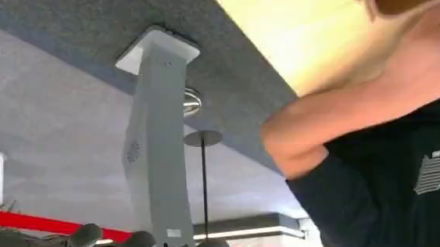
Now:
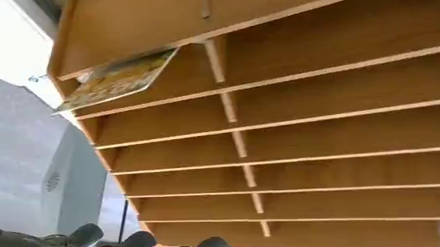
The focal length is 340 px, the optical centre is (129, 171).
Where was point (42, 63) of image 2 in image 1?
out of view
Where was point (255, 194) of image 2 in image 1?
out of view
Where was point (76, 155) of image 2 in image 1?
[152, 119]
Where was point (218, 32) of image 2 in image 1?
out of view
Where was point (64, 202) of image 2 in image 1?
[151, 168]
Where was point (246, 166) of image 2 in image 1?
out of view
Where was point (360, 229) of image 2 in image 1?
out of view
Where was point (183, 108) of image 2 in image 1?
out of view
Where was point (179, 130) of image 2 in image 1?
out of view
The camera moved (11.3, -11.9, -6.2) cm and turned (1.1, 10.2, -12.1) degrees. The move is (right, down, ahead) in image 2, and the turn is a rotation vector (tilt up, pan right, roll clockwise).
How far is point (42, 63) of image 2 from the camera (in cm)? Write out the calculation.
Match in image 1: out of view, so can't triangulate
Estimated depth ≈ 26.7 cm
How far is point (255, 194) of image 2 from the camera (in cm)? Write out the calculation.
Match in image 1: out of view, so can't triangulate
Estimated depth ≈ 22.3 cm
